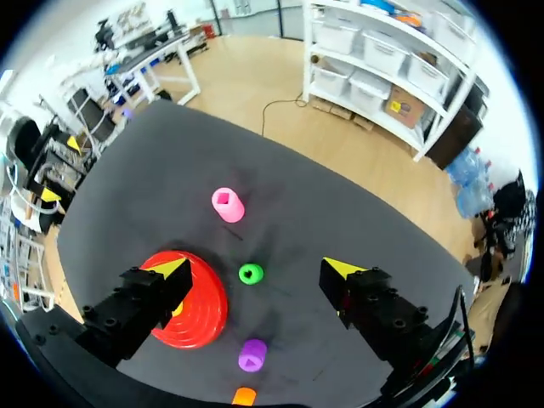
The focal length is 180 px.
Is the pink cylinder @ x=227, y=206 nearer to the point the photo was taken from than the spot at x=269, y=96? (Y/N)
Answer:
Y
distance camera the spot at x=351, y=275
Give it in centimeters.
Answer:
Roughly 7.5 cm from the viewpoint.
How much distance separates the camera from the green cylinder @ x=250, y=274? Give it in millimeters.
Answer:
Depth: 213 mm.
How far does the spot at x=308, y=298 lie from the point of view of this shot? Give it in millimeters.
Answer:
Roughly 227 mm from the viewpoint.
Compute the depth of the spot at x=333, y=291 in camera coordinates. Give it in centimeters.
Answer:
8.4 cm or so.
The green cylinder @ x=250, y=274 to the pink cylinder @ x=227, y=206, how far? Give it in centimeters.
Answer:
They're about 9.6 cm apart.
